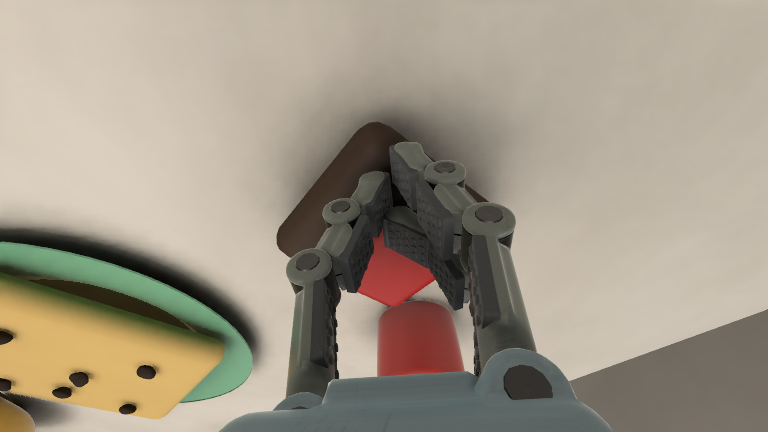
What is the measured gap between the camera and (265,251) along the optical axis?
10.07 inches

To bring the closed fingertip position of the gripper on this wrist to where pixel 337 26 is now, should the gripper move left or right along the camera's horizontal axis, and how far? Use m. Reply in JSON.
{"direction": "left", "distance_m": 0.027}

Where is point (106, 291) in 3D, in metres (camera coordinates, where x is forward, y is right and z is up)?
(0.279, -0.244, -0.066)

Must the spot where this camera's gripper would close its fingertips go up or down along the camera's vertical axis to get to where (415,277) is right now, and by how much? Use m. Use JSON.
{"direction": "down", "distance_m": 0.044}

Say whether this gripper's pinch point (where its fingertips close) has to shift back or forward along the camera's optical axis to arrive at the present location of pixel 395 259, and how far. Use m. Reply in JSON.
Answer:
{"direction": "forward", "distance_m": 0.022}

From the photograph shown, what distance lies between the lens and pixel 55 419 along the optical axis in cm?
50.1

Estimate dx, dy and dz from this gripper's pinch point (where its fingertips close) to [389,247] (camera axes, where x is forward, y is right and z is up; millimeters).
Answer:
(3, -1, -24)

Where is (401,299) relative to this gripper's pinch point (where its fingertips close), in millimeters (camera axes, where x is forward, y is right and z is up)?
(46, 7, -60)

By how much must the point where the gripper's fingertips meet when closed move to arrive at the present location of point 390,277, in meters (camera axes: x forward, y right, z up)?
(0.032, 0.000, -0.044)

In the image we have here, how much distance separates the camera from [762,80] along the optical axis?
0.17m

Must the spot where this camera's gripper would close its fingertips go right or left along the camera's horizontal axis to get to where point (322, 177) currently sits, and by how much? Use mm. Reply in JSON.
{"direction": "left", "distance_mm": 38}

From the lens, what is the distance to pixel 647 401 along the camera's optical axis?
120.3 cm

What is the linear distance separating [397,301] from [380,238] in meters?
0.06

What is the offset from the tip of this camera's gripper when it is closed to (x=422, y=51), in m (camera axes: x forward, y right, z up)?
(0.016, 0.016, 0.074)

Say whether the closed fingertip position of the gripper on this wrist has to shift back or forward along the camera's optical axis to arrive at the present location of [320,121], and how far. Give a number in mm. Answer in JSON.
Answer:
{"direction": "forward", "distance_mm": 39}

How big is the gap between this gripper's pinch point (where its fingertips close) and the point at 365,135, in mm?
33

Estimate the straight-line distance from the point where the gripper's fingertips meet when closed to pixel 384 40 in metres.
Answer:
0.08

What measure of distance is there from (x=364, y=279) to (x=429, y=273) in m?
0.04

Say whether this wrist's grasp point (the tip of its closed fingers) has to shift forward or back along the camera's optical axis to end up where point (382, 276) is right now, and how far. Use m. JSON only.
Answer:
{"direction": "forward", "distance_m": 0.031}

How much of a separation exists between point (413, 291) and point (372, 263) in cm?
3.5
